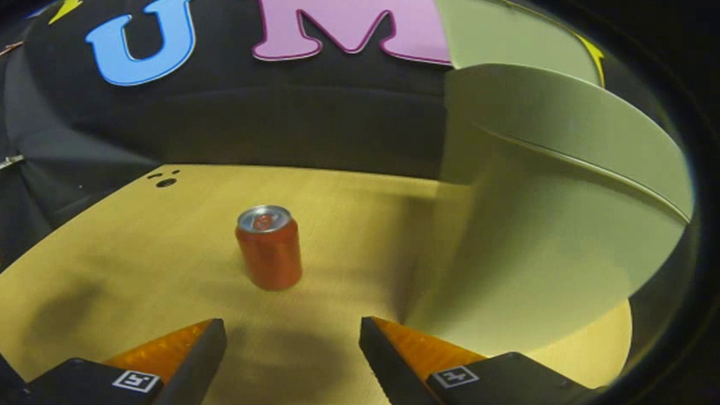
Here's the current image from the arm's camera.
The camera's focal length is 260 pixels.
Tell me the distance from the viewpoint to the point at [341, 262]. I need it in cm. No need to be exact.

The camera is 34cm from the point at [341, 262].

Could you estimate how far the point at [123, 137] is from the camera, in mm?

It's 433mm away.

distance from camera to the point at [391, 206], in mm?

498mm from the camera.

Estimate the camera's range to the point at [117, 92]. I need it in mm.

Estimated at 327mm.

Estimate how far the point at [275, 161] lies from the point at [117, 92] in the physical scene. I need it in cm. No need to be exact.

The distance is about 48cm.

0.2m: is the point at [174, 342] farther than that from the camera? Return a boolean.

False

